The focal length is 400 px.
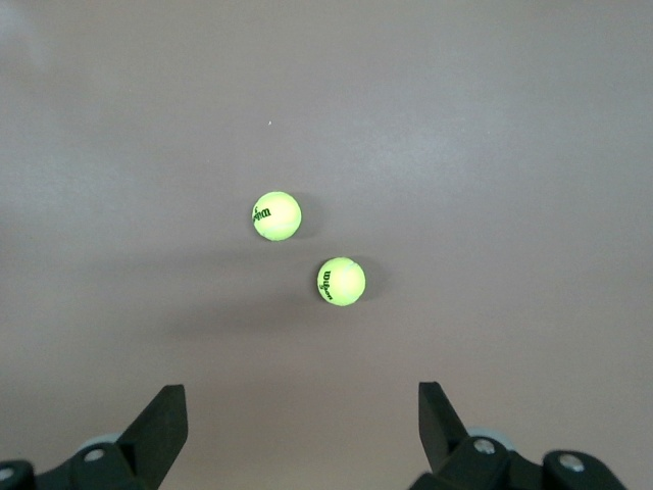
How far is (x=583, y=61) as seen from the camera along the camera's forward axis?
549 millimetres

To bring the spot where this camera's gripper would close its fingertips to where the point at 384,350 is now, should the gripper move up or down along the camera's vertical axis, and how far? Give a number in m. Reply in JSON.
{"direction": "down", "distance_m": 0.101}

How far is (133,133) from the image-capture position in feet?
1.90

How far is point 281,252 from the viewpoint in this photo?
0.60 metres

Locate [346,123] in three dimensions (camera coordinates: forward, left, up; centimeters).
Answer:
(57.0, -2.6, 17.9)

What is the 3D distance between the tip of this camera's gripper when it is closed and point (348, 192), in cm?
44.3

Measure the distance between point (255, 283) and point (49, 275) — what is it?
0.33m

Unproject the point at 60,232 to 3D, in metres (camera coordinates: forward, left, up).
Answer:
(0.602, 0.412, 0.022)

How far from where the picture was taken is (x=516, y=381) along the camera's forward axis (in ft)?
2.01

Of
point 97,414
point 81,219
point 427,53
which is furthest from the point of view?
point 97,414

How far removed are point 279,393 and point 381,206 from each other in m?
0.33

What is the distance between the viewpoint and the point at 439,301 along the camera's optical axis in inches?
23.61

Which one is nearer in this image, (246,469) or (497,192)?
(497,192)

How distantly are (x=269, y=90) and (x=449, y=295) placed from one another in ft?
1.32

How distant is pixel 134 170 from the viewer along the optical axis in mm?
587

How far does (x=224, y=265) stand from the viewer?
60.2 cm

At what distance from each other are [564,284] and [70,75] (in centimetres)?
79.4

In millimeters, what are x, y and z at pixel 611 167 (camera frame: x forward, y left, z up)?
(566, -410, 114)

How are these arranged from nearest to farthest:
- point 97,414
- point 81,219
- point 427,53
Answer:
point 427,53
point 81,219
point 97,414

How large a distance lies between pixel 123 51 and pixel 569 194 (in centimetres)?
68.0

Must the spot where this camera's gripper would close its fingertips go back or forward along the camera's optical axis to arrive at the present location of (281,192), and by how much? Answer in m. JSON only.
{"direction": "forward", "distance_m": 0.383}

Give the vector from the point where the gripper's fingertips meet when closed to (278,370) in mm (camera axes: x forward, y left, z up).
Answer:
(457, 69, -134)

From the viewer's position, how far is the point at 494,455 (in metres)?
0.10

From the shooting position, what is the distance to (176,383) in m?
0.63

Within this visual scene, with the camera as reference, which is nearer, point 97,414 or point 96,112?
point 96,112

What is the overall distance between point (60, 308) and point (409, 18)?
0.68m
